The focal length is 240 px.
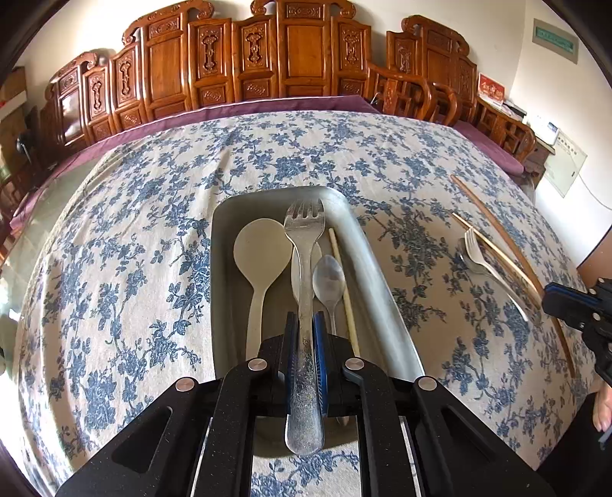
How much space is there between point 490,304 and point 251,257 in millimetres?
269

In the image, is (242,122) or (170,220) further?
(242,122)

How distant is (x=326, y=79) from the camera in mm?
925

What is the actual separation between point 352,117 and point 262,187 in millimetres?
368

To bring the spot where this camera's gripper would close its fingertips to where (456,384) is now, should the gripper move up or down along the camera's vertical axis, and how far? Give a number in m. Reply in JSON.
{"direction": "down", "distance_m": 0.077}

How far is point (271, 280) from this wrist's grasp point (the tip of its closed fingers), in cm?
7.7

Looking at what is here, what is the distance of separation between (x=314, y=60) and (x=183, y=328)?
125.0 cm

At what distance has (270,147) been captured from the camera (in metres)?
0.38

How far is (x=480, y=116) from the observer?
1.00 m

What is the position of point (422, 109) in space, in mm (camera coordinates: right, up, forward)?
(404, 519, 616)

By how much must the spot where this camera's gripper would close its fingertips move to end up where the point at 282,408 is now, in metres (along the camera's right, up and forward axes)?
(-0.007, -0.014, -0.065)

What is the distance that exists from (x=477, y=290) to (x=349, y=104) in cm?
100.8

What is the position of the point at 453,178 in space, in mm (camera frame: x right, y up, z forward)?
(279, 154, 362)

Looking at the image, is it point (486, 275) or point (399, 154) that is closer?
point (486, 275)

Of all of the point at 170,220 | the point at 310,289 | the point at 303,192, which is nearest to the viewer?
the point at 310,289

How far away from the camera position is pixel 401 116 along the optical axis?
30.14 inches

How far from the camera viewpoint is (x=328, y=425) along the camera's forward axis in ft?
0.47

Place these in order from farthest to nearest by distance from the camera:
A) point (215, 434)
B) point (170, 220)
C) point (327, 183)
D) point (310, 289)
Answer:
point (327, 183) → point (170, 220) → point (310, 289) → point (215, 434)

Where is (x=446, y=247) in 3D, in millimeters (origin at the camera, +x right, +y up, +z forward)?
(175, 16, 256)

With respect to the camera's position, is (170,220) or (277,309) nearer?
(277,309)

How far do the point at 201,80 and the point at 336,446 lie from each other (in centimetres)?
133.6

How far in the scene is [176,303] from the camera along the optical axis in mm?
197

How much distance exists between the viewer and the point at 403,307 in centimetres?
20.6

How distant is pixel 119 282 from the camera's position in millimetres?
206

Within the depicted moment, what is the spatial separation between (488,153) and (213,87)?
1.32m

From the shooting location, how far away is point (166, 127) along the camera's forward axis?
75.8 centimetres

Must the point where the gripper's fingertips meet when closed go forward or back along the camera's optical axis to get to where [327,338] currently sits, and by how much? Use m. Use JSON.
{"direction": "back", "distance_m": 0.034}
